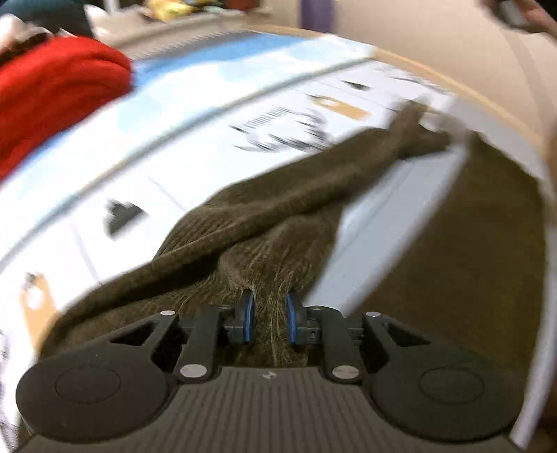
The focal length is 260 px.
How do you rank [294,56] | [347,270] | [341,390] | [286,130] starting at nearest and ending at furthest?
[341,390]
[347,270]
[286,130]
[294,56]

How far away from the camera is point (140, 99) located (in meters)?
0.51

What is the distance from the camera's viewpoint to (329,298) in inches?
8.65

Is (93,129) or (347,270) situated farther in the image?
(93,129)

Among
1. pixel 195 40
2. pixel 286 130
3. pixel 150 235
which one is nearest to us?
pixel 150 235

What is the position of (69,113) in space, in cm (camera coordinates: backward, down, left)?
(-41.3, -27.6, 46.6)

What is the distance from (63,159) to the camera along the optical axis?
0.38 meters

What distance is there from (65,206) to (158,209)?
0.583ft

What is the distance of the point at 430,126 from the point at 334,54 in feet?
1.81

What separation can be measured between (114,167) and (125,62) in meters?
0.36

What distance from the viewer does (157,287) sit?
0.17m

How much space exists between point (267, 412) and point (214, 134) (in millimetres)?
423

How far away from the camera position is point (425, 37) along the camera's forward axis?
806 mm

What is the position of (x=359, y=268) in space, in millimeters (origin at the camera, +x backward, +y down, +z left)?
(-242, 34, -87)

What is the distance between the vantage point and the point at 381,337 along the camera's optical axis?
77 mm

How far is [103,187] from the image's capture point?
33.0 cm

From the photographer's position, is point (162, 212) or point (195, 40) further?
point (195, 40)

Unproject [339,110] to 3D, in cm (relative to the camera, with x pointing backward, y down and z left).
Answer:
(-46.7, -24.6, -13.8)

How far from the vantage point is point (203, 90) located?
0.53 m

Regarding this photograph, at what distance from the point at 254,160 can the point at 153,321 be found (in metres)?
0.30

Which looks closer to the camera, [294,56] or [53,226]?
[53,226]

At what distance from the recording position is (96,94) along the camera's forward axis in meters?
0.44

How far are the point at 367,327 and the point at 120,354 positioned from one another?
85 millimetres
